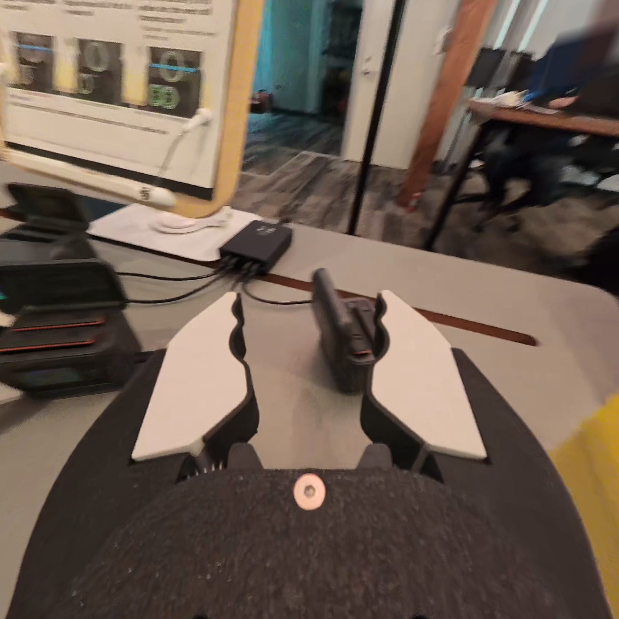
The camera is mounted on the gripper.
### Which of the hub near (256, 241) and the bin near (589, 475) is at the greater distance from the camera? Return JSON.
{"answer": "hub"}

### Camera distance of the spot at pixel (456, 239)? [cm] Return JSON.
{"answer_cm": 202.4}

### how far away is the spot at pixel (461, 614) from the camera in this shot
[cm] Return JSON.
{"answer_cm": 3.7}

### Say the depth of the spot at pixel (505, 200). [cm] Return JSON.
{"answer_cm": 206.3}

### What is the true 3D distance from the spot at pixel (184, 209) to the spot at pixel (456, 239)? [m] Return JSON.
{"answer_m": 2.215}

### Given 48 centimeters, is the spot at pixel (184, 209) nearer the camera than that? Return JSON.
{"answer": true}

